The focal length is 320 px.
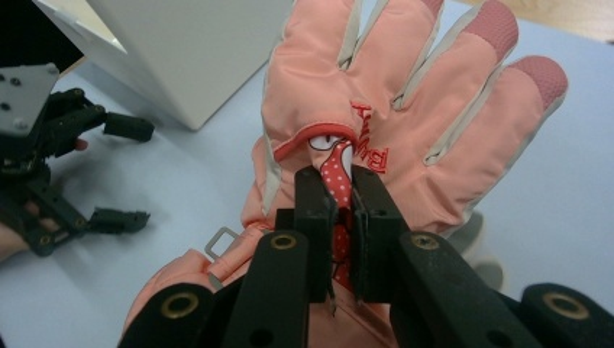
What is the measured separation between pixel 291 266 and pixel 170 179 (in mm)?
255

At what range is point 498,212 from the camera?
230mm

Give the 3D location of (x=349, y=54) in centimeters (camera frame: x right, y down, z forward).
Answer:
(1.5, -4.1, 10.9)

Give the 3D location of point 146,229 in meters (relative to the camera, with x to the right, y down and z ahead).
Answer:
(-0.135, 0.048, 0.265)

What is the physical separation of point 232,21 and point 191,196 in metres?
0.156

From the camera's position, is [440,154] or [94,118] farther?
[94,118]

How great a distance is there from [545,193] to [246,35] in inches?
11.04

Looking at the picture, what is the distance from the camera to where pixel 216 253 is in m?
0.247

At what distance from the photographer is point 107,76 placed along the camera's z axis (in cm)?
36.4

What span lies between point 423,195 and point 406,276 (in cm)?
4.3

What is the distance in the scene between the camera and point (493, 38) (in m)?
0.105

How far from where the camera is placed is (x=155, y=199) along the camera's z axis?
0.278 meters

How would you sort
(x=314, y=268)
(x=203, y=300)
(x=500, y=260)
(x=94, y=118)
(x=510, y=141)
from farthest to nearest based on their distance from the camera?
(x=94, y=118)
(x=500, y=260)
(x=510, y=141)
(x=314, y=268)
(x=203, y=300)

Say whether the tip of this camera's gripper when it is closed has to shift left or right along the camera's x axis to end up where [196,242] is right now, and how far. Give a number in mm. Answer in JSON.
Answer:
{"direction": "left", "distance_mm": 98}

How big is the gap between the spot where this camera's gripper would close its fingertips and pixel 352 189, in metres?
0.024

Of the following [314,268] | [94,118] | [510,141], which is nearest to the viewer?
[314,268]

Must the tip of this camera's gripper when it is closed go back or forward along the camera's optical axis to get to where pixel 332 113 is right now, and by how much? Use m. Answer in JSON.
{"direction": "back", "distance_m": 0.021}

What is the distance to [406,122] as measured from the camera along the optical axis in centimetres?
11.2

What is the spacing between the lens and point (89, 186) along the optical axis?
0.294 m

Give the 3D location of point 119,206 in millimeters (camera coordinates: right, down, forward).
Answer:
(-167, 29, 280)

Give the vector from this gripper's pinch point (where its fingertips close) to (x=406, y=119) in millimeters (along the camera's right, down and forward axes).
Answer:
(27, -26, 0)

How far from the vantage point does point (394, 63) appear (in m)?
0.107

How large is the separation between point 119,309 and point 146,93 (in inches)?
7.76

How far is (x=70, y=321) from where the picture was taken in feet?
0.783

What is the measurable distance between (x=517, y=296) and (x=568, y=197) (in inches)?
3.36

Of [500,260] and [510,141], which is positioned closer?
[510,141]
